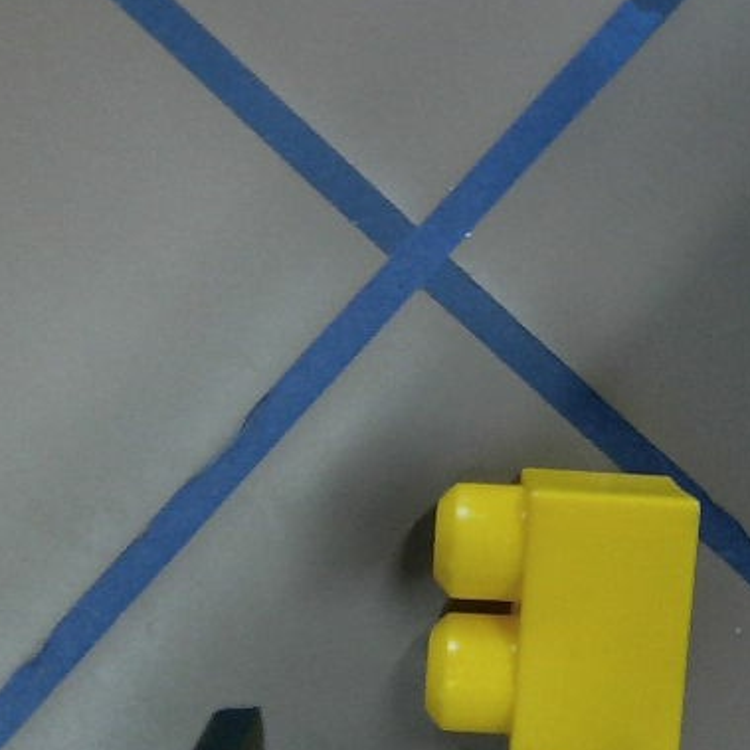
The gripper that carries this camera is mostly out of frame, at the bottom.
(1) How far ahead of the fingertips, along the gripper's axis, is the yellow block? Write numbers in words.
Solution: Three centimetres.
